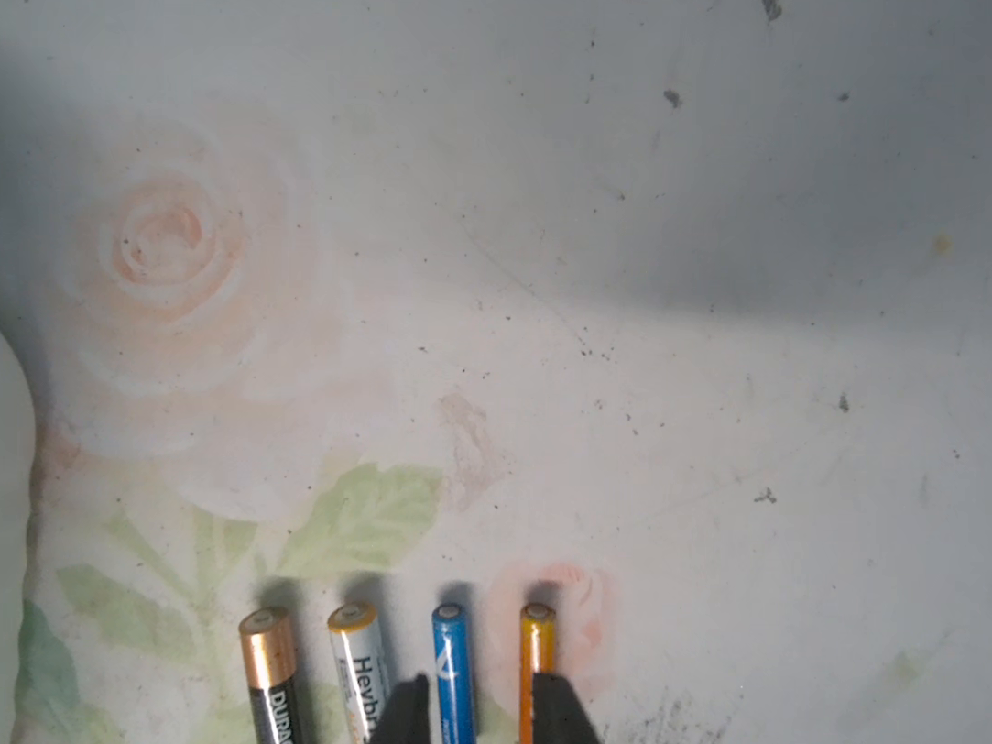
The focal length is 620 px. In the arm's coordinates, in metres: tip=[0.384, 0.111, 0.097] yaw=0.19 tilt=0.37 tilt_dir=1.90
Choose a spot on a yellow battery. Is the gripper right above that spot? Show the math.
Yellow battery: at (539, 616)
Where the gripper would land: (479, 502)
Offset right in the image ≈ 0.018 m
Offset up in the image ≈ -0.030 m
Image right, in the arm's axes = (cos(yaw), sin(yaw)) = (cos(0.19), sin(0.19)) = (0.982, 0.189)
Image up, in the arm's axes = (-sin(yaw), cos(yaw)) = (-0.189, 0.982)
Move = offset right × image right + offset up × image up = 0.018 × (0.982, 0.189) + (-0.030) × (-0.189, 0.982) = (0.023, -0.026) m
Goal = tip + move = (0.384, 0.111) + (0.023, -0.026) = (0.407, 0.085) m
Length of the move = √(0.023² + (-0.026)²) = 0.035 m
Lined up (within 0.02 m)? 0.035 ≥ 0.02, so no
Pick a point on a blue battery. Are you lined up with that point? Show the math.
Blue battery: at (448, 619)
Where the gripper would land: (479, 502)
Offset right in the image ≈ -0.009 m
Offset up in the image ≈ -0.030 m
Image right, in the arm's axes = (cos(yaw), sin(yaw)) = (cos(0.19), sin(0.19)) = (0.982, 0.189)
Image up, in the arm's axes = (-sin(yaw), cos(yaw)) = (-0.189, 0.982)
Move = offset right × image right + offset up × image up = -0.009 × (0.982, 0.189) + (-0.030) × (-0.189, 0.982) = (-0.003, -0.031) m
Goal = tip + move = (0.384, 0.111) + (-0.003, -0.031) = (0.381, 0.080) m
Length of the move = √((-0.003)² + (-0.031)²) = 0.031 m
Lined up (within 0.02 m)? 0.031 ≥ 0.02, so no
